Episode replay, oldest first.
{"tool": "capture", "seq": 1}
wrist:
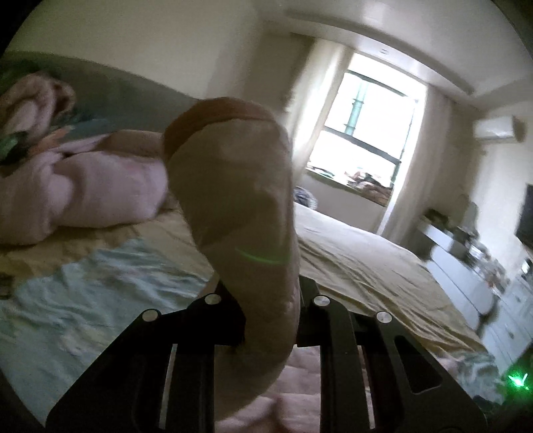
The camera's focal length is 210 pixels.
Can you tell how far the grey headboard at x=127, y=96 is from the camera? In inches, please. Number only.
35.1

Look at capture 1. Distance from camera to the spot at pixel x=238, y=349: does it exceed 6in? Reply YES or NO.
NO

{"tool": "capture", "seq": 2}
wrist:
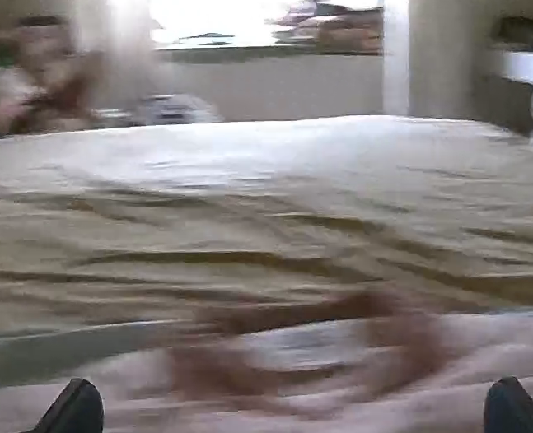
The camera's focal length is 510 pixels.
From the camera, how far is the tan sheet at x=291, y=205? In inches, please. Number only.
30.8

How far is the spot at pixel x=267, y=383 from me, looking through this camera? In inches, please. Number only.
13.8

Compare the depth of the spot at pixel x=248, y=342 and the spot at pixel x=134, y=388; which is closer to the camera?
spot at pixel x=134, y=388

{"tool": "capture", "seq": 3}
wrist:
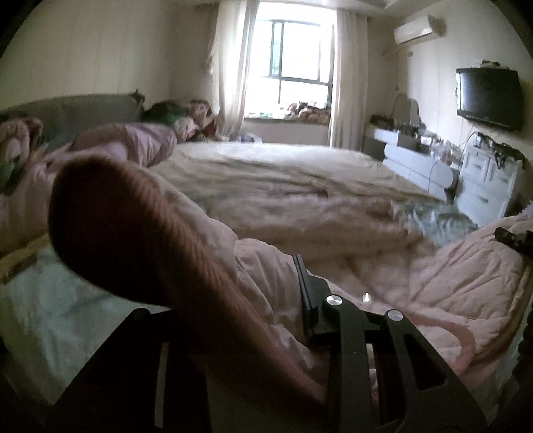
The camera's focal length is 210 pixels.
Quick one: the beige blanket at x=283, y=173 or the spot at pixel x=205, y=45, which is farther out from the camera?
spot at pixel x=205, y=45

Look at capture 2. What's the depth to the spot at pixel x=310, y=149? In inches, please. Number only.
45.2

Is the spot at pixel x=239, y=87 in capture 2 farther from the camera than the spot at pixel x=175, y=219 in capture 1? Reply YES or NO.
YES

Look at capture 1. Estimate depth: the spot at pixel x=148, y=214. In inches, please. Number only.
23.8

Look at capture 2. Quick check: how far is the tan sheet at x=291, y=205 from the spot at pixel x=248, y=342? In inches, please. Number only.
15.5

